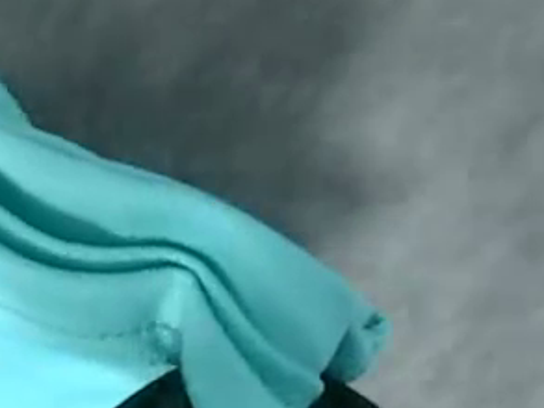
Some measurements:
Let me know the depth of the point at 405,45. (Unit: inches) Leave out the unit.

5.7

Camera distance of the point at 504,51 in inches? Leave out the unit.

5.6

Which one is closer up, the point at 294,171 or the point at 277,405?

point at 277,405

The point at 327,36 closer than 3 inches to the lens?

no

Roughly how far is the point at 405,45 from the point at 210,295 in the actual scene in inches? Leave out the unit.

2.1

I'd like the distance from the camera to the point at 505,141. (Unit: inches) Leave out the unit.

5.9

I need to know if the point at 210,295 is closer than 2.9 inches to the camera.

no

